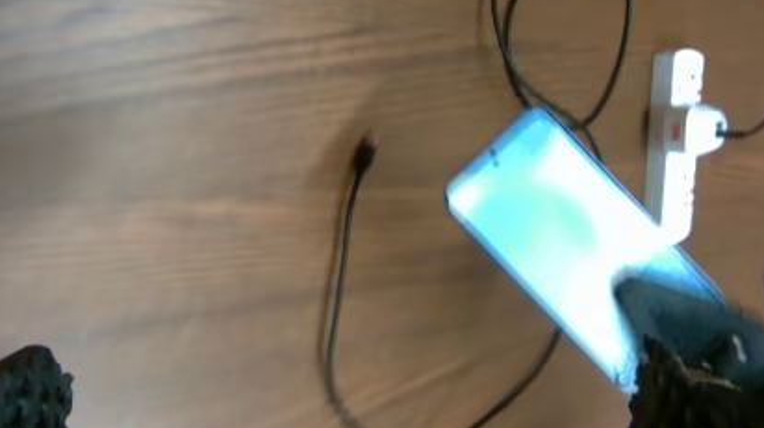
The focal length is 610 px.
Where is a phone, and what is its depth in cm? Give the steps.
Position in the image: (542, 202)
Opposite edges: (532, 296), (633, 200)
Size in the image = √((633 − 532)² + (296 − 200)²) = 139 px
Real size ≈ 7.6 cm
Depth = focal length × real size / size in the image = 610 × 7.6 / 139 = 33.4 cm
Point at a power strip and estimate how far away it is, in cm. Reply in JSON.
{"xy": [685, 125], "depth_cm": 59.8}
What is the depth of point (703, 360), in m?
0.331
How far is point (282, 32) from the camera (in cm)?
40.9
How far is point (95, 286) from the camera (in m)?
0.366
